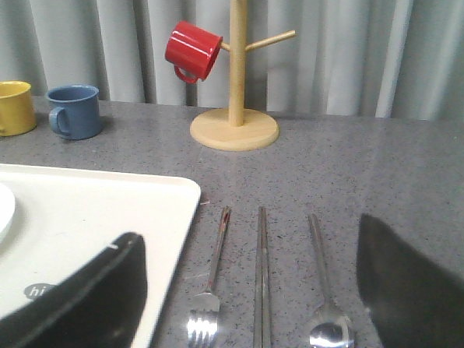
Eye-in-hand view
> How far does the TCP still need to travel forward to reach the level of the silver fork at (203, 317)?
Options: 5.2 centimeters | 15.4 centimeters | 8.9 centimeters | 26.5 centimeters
15.4 centimeters
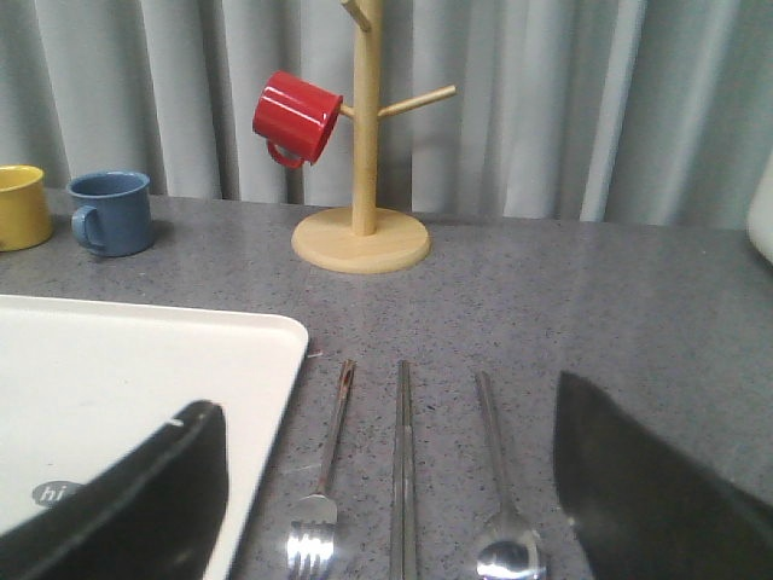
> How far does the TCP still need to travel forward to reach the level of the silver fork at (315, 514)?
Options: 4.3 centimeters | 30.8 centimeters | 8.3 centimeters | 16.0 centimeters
16.0 centimeters
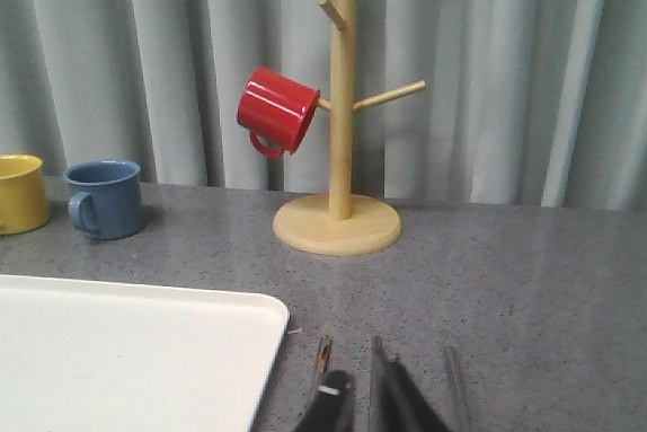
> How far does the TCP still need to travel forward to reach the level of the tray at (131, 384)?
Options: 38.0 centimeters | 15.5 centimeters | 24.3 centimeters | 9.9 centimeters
24.3 centimeters
